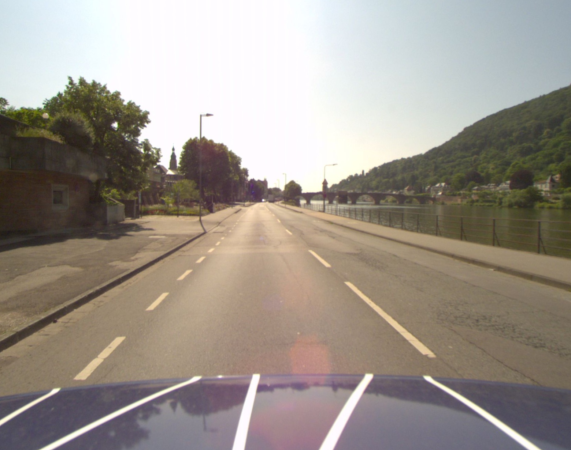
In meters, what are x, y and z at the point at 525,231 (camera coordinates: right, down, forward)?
(7.79, 0.18, 11.74)

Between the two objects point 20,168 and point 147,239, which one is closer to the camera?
point 20,168

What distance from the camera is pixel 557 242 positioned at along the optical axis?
1060 centimetres

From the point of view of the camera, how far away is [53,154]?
39.7 ft

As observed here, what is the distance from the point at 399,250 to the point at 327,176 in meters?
32.4

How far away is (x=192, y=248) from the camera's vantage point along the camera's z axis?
1300 centimetres

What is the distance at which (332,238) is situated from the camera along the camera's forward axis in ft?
54.2

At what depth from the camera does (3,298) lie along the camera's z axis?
5.53 m

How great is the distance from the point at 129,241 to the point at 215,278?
7549 millimetres

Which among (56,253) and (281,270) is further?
(56,253)

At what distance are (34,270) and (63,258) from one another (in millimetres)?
1546

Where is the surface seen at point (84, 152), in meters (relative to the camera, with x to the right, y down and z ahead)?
(-9.31, -3.33, 14.43)

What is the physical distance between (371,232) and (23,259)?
54.0 feet

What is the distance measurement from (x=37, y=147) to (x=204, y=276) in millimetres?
8986

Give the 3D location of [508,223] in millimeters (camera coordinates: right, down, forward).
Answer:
(7736, -87, 12462)

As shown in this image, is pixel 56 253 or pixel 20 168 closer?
pixel 56 253

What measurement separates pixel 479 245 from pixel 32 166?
17.8 m

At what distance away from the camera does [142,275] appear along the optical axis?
26.4ft

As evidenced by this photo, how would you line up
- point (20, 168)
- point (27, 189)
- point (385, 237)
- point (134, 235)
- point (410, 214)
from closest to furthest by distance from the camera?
point (20, 168), point (27, 189), point (134, 235), point (385, 237), point (410, 214)

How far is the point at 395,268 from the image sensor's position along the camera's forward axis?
903cm

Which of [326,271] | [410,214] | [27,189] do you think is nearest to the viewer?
[326,271]

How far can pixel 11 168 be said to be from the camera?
36.9ft

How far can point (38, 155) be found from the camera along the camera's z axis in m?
11.4
